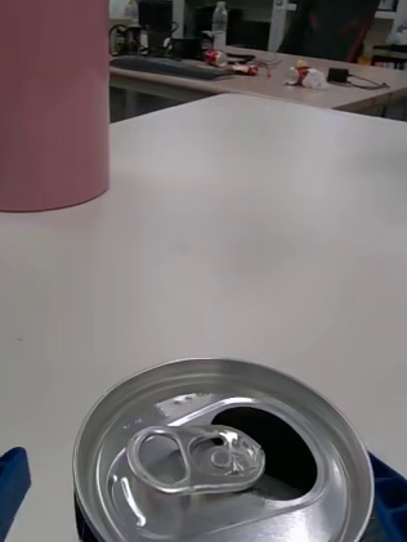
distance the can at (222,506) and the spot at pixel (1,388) 192mm.
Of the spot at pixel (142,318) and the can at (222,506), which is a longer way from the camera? The spot at pixel (142,318).
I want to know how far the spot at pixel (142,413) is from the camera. 95mm.
